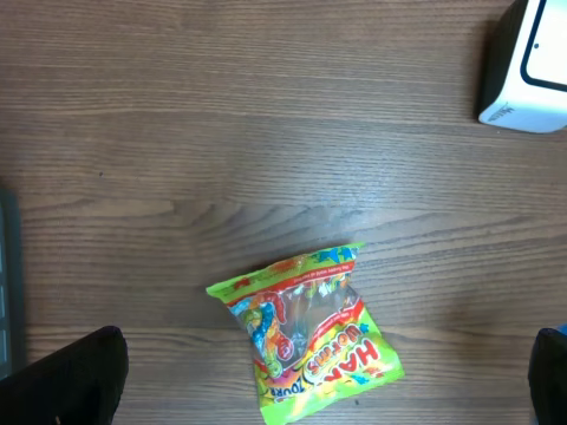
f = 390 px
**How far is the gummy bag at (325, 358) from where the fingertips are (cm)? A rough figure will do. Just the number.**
27

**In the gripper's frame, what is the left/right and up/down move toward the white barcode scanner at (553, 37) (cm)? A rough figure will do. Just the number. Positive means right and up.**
[21, 6]

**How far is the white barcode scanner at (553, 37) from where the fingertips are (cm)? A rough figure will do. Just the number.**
37

